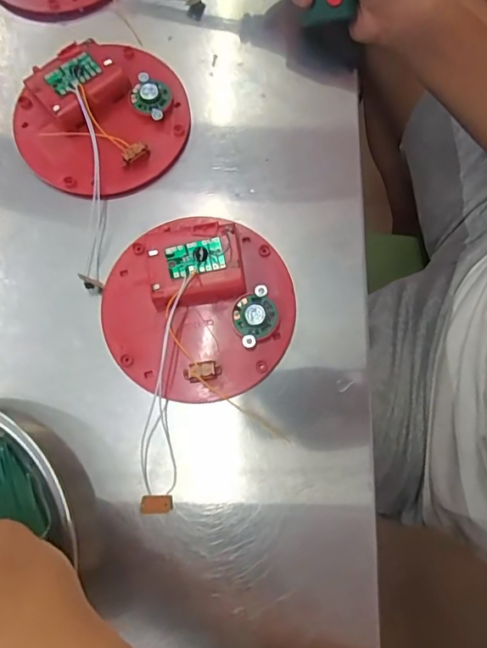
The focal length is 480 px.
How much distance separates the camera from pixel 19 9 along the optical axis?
1.237 ft

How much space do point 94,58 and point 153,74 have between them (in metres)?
0.041

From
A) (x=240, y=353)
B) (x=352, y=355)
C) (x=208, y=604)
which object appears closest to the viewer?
(x=240, y=353)

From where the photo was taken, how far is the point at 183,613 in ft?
1.126

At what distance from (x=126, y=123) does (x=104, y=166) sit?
41mm

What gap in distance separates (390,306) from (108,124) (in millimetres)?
315

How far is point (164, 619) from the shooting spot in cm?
33.9

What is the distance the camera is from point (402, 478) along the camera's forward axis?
17.08 inches

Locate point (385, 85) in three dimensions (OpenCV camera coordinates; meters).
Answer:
(0.165, -0.276, 0.526)

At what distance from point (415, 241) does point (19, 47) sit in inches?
18.93

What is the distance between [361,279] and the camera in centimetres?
33.1

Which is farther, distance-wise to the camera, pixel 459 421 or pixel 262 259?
pixel 459 421

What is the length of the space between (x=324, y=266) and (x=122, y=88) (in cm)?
19.7

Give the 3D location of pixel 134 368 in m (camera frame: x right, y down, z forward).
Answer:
(-0.068, 0.028, 0.315)

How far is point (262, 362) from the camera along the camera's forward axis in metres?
0.312

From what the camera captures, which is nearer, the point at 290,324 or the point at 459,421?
the point at 290,324

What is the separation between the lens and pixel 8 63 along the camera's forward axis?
37.2 cm

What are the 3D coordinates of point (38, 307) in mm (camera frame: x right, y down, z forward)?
(-135, -13, 332)

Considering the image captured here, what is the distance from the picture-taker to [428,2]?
0.326m

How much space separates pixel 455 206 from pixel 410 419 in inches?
9.58

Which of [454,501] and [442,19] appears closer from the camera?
[442,19]

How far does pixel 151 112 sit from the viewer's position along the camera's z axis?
13.59 inches

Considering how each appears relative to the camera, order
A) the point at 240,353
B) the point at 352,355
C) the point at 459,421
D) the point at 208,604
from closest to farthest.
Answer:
the point at 240,353 → the point at 208,604 → the point at 459,421 → the point at 352,355
